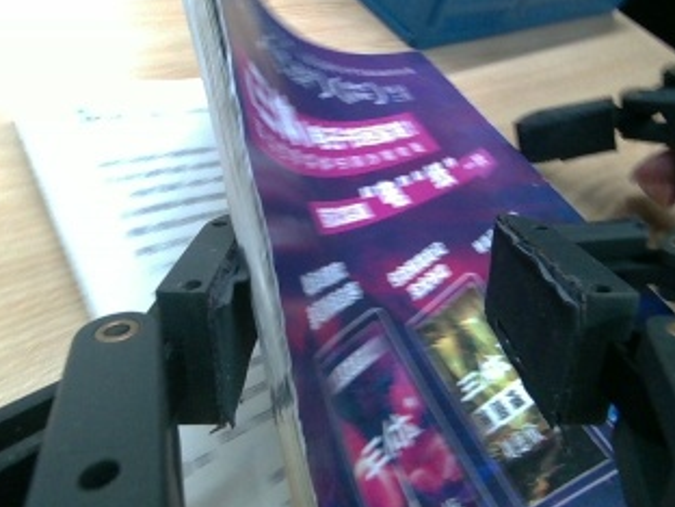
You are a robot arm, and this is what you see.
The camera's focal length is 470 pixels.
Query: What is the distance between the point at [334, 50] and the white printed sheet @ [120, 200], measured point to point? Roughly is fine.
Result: They're about 129 millimeters apart.
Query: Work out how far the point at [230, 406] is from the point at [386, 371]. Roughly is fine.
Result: Best guess: 62 millimeters.
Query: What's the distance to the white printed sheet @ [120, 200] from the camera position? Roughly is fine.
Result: Close to 149 millimeters.
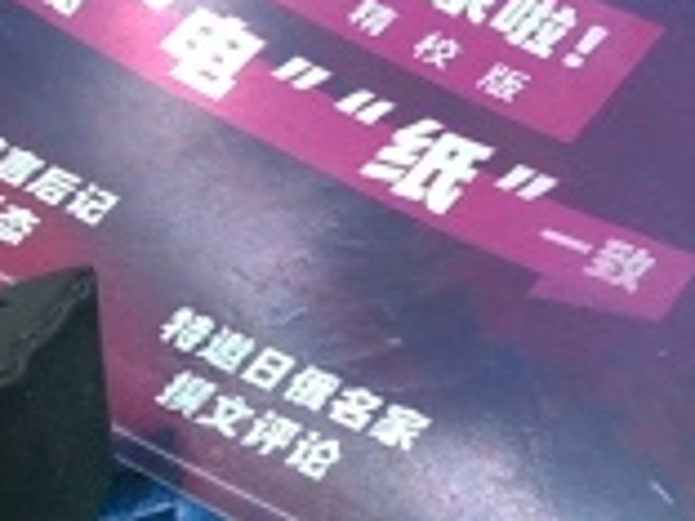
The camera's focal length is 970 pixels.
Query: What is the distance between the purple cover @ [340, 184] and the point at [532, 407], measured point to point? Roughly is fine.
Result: They're about 36 millimeters apart.
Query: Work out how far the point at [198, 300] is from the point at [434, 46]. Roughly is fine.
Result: Best guess: 48 millimeters.
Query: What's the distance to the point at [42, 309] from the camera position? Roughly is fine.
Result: Close to 80 millimeters.
